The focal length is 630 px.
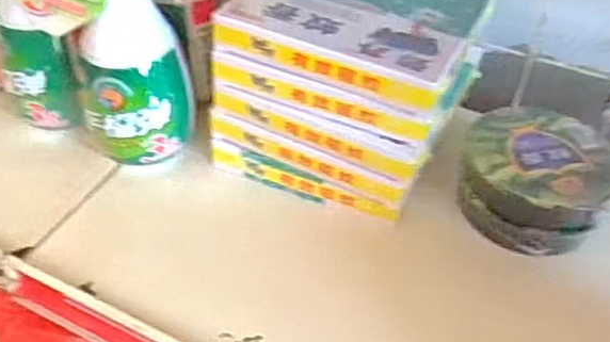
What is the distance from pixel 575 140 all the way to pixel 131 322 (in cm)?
30.3

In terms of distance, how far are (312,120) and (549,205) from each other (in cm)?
15.0

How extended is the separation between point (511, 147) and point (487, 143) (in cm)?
1.5

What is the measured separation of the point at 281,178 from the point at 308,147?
4.5 cm

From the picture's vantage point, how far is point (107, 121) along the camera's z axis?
41.2 cm

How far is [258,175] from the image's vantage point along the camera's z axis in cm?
44.4

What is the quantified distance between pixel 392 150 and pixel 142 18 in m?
0.18

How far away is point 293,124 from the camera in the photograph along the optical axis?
0.40m

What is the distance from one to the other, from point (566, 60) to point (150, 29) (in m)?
0.35

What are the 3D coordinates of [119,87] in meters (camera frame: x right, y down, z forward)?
(-0.119, -0.054, 0.398)

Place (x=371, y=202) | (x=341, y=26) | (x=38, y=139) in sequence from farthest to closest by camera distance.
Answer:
(x=38, y=139) > (x=371, y=202) > (x=341, y=26)

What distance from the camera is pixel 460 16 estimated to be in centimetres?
39.3

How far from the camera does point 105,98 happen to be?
1.326ft

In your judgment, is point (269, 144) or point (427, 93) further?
point (269, 144)

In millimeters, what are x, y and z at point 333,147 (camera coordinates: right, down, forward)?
(18, -15, 392)

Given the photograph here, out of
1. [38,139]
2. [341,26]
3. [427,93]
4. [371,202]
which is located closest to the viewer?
[427,93]

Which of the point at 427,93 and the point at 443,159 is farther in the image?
the point at 443,159

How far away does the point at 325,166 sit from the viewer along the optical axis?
40.7 cm

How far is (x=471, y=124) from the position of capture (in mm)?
430

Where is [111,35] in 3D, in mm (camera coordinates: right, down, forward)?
(-121, -85, 385)

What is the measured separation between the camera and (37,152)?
0.51 m

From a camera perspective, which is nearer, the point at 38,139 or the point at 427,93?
the point at 427,93

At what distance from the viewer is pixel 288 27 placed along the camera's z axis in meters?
0.37
